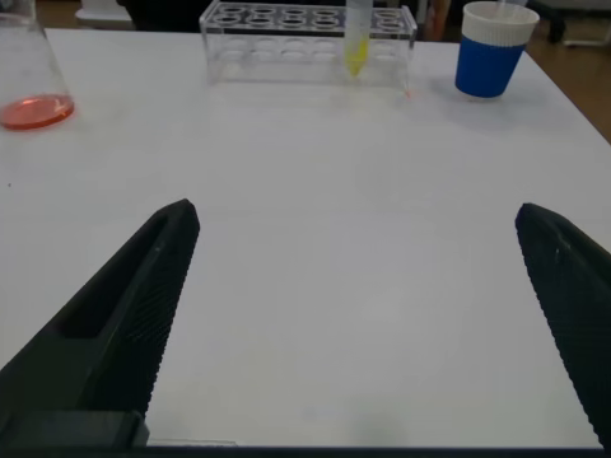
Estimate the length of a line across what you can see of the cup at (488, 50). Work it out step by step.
Actual span ≈ 6.4 cm
Opposite edges: (460, 47), (521, 54)
Apparent span = √((521 - 460)² + (54 - 47)²) = 61 px
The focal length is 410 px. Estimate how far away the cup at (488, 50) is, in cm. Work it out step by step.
Depth = focal length × actual span / apparent span = 410 × 6.4 / 61 = 43.0 cm
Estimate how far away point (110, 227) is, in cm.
31.7
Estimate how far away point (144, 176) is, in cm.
36.3
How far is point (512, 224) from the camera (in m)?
0.333
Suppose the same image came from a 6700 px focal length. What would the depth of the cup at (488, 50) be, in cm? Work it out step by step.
Depth = focal length × actual span / apparent span = 6700 × 6.4 / 61 = 703.0 cm
